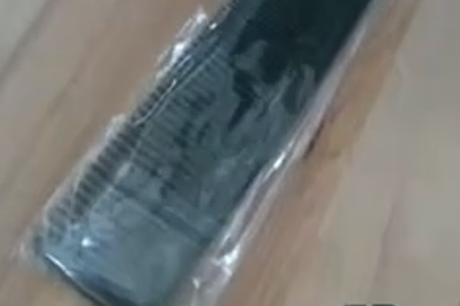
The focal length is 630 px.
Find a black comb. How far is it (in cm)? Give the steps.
Location: (135, 221)
Edge pixels: (176, 58), (286, 145)
Size in the image = sqrt((286 - 176)^2 + (145 - 58)^2) = 140 px
True size: about 3.2 cm
Distance from the camera = focal length * true size / size in the image = 630 * 3.2 / 140 = 14.4 cm
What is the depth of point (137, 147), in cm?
13.9
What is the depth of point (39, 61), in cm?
13.4
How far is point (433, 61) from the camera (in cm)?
17.5
